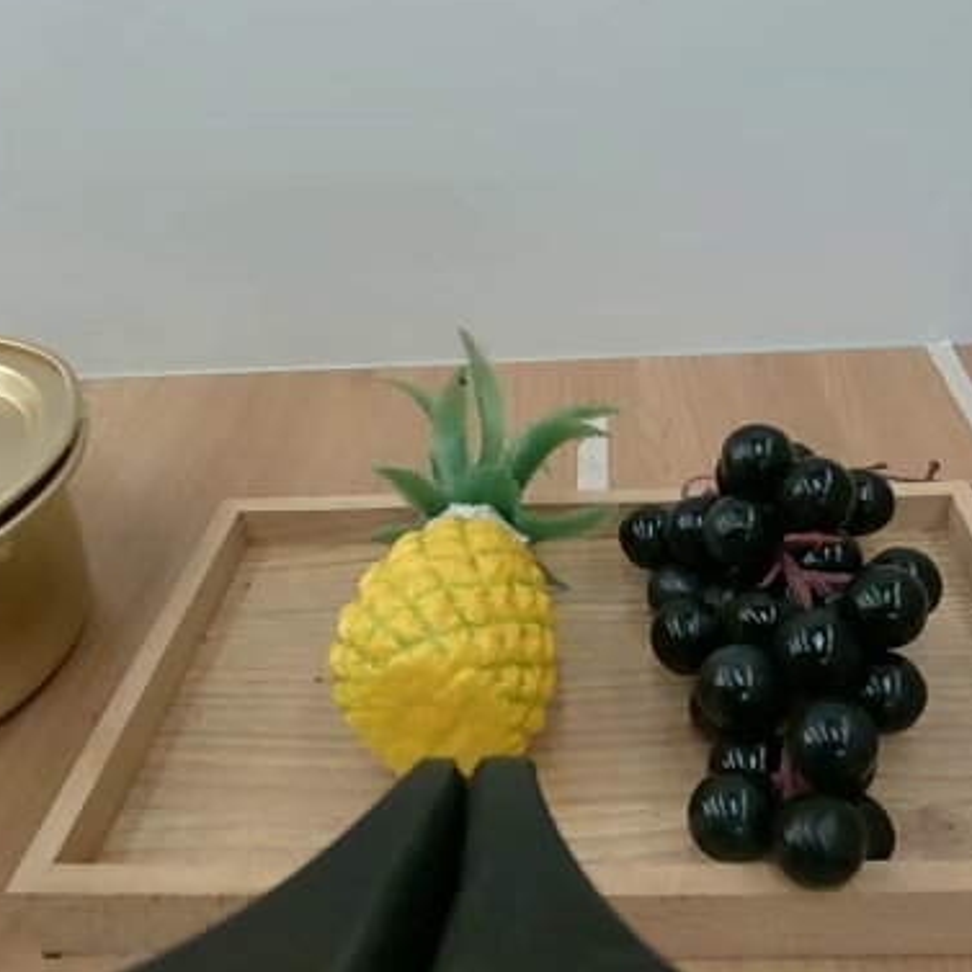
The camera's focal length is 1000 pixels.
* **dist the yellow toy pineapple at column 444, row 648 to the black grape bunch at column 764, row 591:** 93 millimetres
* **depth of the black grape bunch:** 276 millimetres
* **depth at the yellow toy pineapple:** 234 millimetres
